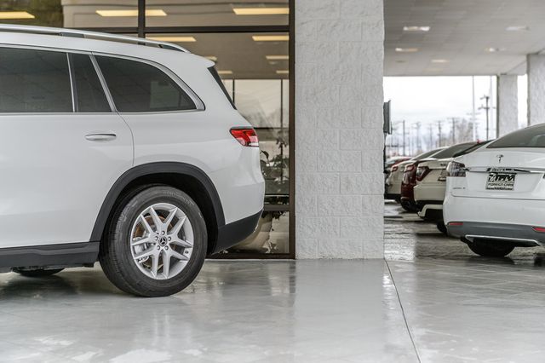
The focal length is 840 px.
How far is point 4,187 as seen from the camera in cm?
556

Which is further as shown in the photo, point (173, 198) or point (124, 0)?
point (124, 0)

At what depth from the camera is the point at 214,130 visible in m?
6.46

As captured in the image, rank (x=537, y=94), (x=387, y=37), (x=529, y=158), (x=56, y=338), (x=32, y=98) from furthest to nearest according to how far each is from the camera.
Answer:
(x=537, y=94) → (x=387, y=37) → (x=529, y=158) → (x=32, y=98) → (x=56, y=338)

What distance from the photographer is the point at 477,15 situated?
21875 mm

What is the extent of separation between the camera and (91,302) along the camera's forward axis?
20.2 feet

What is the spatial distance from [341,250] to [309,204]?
60 cm

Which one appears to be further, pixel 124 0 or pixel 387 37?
pixel 387 37

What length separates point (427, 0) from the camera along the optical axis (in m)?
19.5

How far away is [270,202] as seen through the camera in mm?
9062

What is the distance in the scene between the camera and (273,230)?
9.09 m

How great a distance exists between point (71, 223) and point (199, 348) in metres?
1.71

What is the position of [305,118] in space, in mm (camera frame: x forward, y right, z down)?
(9062, 352, -681)

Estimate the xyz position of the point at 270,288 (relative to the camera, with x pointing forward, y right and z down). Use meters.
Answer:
(6.90, -0.02, 0.87)

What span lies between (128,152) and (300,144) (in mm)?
3275

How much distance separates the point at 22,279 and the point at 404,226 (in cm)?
854

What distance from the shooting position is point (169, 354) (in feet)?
14.6

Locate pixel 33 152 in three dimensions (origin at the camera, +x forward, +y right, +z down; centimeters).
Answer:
(568, -161, -19)

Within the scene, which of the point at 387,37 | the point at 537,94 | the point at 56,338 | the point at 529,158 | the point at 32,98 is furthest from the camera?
the point at 537,94

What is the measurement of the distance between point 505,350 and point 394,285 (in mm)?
2542

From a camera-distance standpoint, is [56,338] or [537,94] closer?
[56,338]

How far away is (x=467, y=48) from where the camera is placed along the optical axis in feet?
93.1

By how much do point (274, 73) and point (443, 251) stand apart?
3.07 meters
